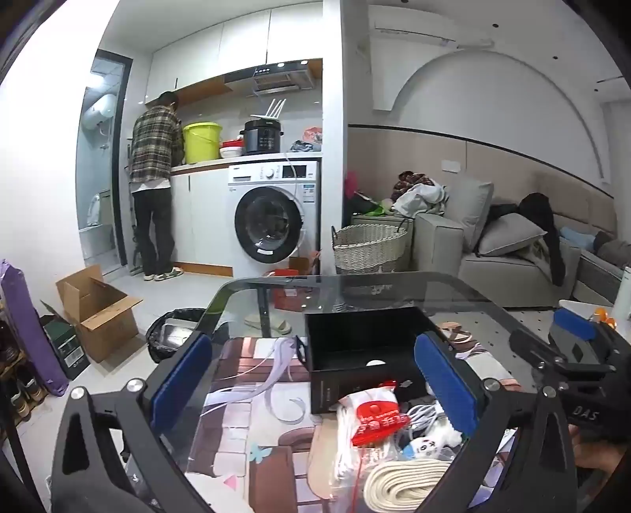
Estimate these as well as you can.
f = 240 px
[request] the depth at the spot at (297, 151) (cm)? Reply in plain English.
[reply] Along the camera's viewing axis, the spot at (297, 151) is 145cm out.
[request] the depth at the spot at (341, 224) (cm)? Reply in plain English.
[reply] Along the camera's viewing axis, the spot at (341, 224) is 147cm out.
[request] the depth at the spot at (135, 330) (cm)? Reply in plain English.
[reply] Along the camera's viewing axis, the spot at (135, 330) is 96cm out.
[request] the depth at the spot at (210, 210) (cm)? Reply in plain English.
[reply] Along the camera's viewing axis, the spot at (210, 210) is 164cm out.
